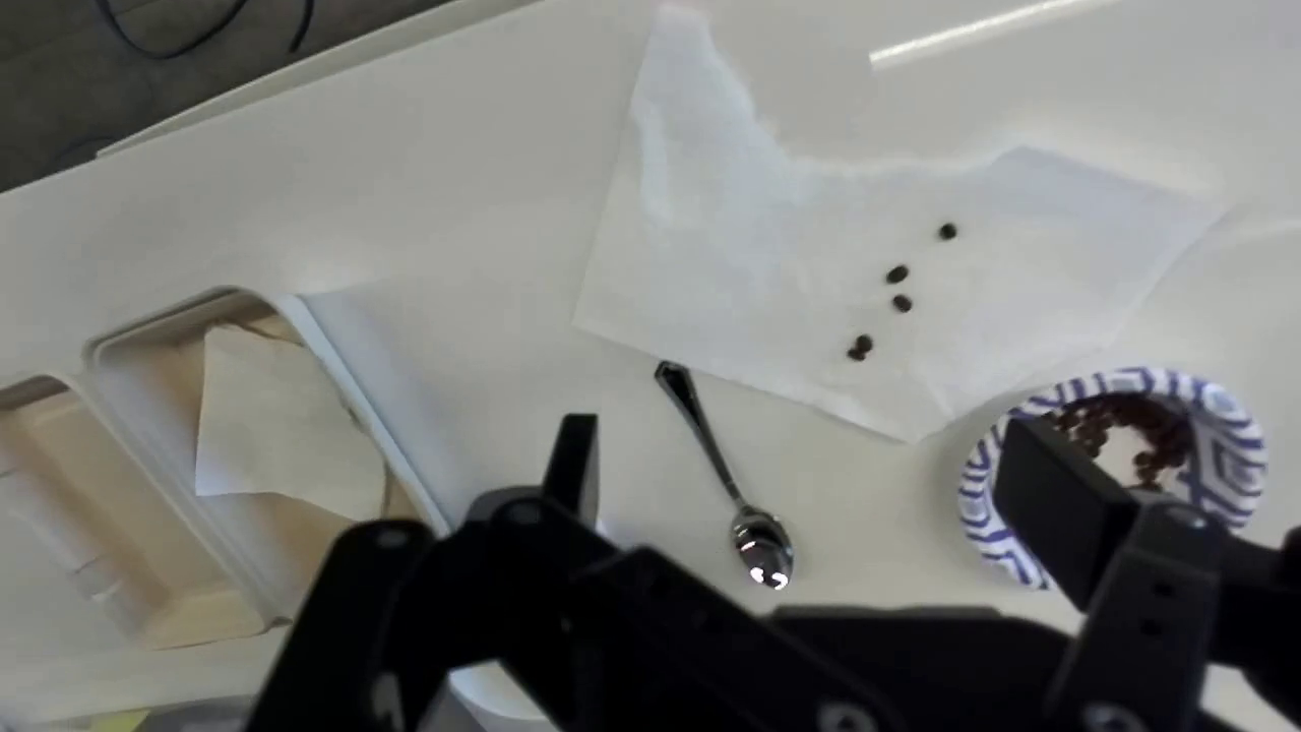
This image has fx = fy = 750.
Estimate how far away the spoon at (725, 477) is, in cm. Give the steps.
Actual size ≈ 16.3 cm
Opposite edges: (663, 362), (785, 585)
Apparent size = √((785 - 663)² + (585 - 362)²) = 254 px
Depth = focal length × actual size / apparent size = 750 × 16.3 / 254 = 48.1 cm
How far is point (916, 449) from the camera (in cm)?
44.1
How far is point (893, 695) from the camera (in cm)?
8.2
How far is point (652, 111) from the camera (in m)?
0.372
